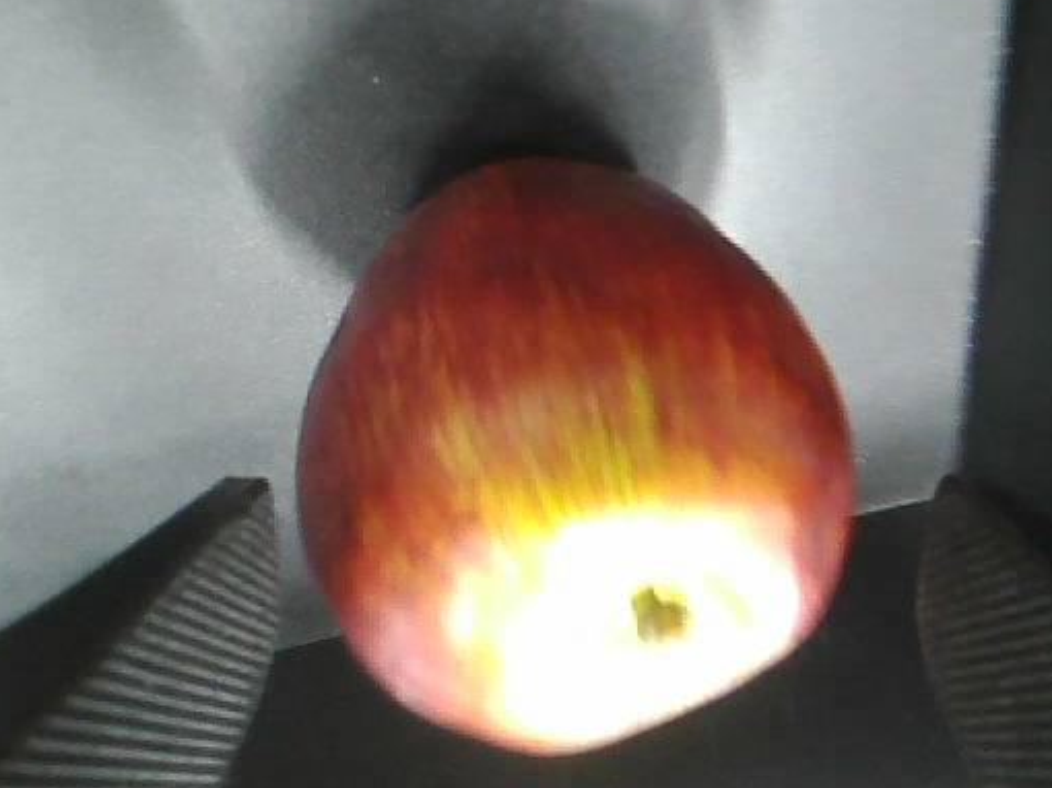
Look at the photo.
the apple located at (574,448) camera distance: 11.0 centimetres
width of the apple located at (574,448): 6.8 centimetres
